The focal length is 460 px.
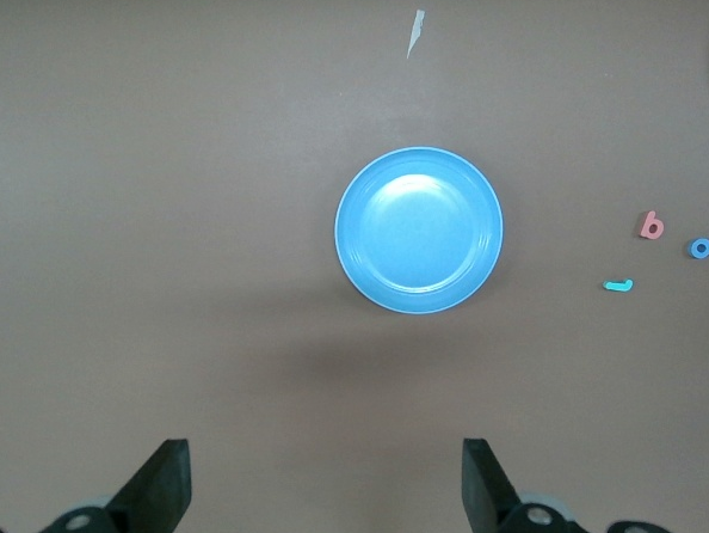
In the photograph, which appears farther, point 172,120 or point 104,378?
point 104,378

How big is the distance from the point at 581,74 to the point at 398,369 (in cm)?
41.8

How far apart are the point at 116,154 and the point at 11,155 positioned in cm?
13.0

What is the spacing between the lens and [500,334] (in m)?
0.585

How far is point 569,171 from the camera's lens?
55.6 centimetres

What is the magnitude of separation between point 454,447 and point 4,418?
603 mm

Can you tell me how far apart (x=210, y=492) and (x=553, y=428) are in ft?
1.537

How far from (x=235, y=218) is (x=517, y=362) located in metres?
0.400

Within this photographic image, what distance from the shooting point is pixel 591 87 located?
0.542 meters

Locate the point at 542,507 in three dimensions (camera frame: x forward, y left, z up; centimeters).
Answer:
(10.5, -4.3, -5.6)

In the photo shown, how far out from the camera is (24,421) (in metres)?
0.614

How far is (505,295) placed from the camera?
0.578 m

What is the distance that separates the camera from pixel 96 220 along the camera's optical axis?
22.64 inches

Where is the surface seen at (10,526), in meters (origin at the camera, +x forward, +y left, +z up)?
(0.635, 0.477, -0.360)

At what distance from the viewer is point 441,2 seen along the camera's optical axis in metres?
0.532

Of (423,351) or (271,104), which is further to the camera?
(423,351)

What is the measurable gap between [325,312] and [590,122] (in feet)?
1.291

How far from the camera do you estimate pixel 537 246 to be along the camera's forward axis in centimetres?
56.9

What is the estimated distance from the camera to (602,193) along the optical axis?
1.834 ft

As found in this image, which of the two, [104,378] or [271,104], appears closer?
[271,104]

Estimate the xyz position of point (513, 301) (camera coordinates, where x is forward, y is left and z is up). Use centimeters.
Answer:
(57.9, -20.0, -4.4)
